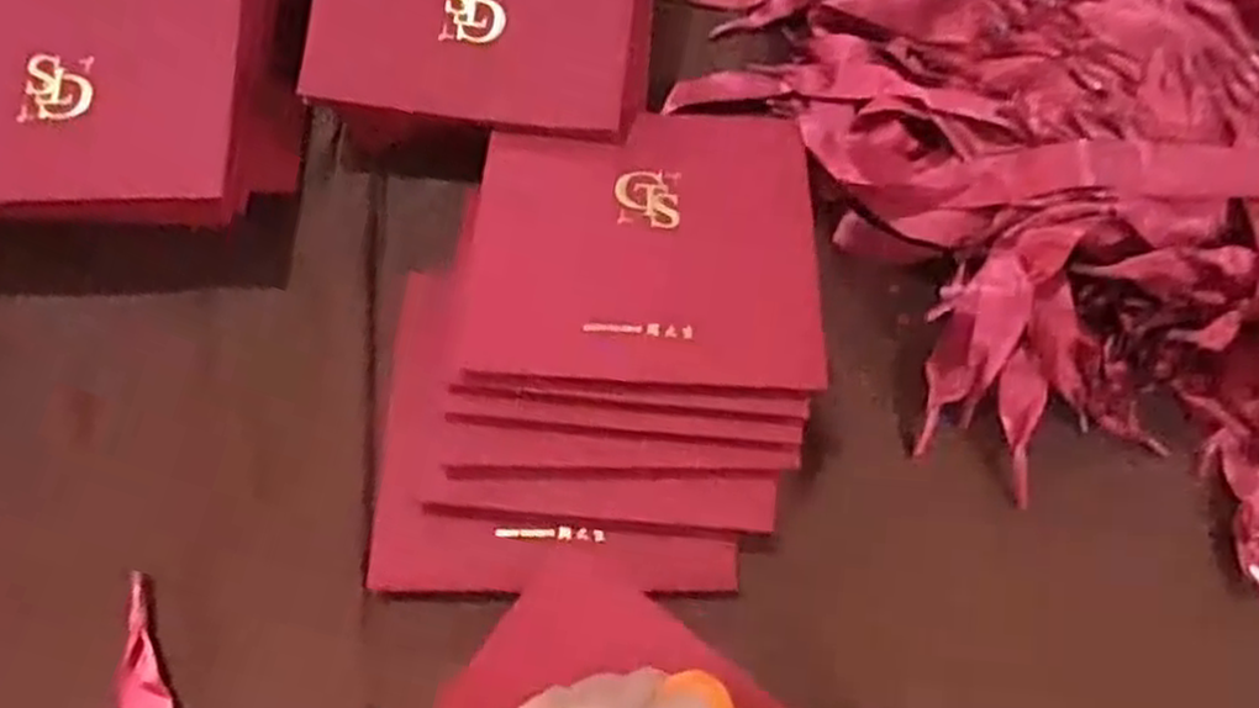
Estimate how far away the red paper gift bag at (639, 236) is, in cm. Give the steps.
Endpoints: (463, 261), (816, 261)
Real size ~ 14.4 cm
Apparent size = 816 - 463 = 353 px
Focal length ~ 940 px
Depth = focal length * real size / apparent size = 940 * 14.4 / 353 = 38.3 cm
